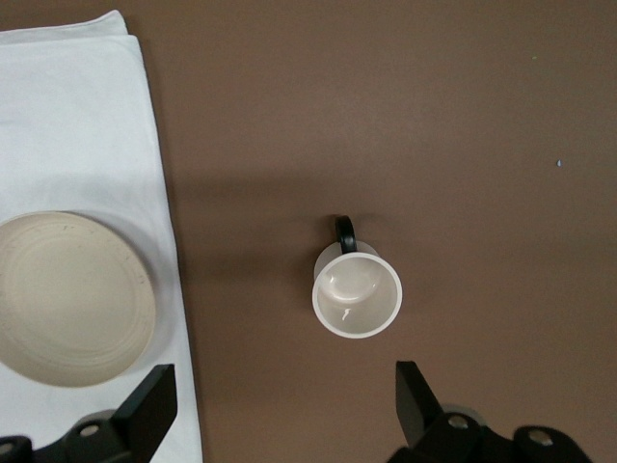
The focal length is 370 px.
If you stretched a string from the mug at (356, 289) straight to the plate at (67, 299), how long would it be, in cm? 36.7
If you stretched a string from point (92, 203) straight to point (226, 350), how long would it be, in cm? 25.1
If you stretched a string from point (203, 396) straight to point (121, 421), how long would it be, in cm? 44.2
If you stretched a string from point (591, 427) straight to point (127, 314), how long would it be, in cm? 65.9
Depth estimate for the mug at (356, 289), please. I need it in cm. 47.7
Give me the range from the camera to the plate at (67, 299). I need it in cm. 47.0
